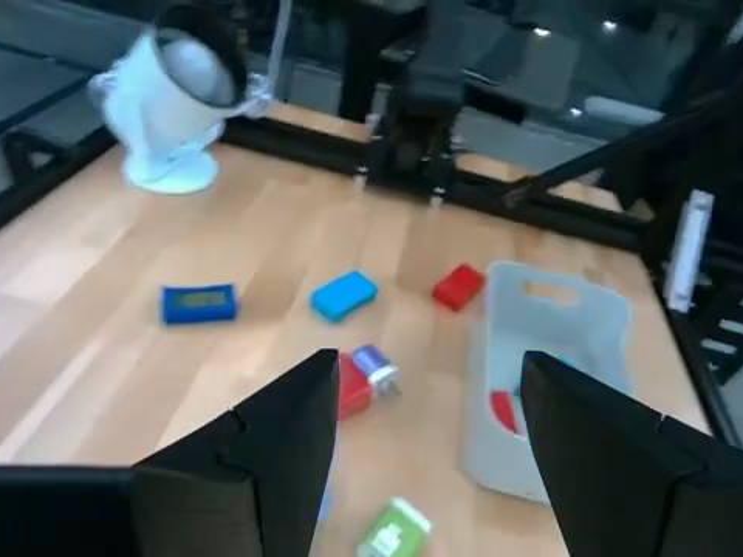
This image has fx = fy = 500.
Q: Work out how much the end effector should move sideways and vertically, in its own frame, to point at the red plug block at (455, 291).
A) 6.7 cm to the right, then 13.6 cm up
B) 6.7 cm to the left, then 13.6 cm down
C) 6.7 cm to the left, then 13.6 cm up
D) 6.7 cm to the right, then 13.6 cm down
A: D)
